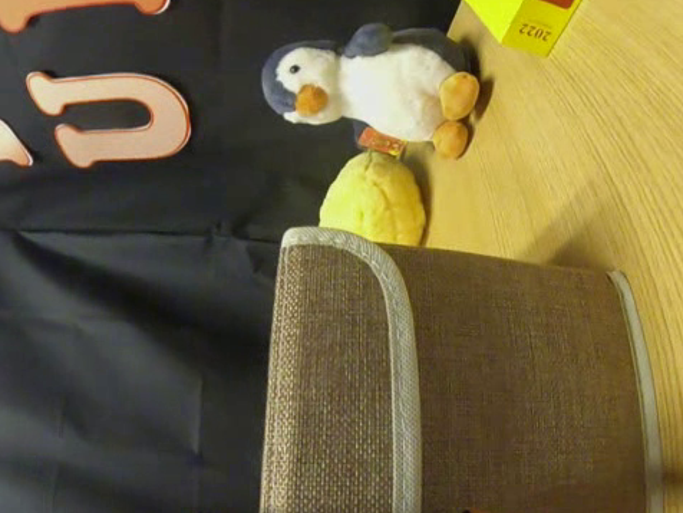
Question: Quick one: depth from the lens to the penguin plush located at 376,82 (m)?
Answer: 0.430 meters.

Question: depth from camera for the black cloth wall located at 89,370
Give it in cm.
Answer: 99.8 centimeters.

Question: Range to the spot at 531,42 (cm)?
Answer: 29.9 centimeters.

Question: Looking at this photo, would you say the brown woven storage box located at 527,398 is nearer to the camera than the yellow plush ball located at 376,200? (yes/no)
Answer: Yes.

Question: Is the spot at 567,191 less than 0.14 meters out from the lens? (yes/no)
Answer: No.

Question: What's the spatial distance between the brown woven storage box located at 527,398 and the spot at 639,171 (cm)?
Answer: 15.3 centimeters.

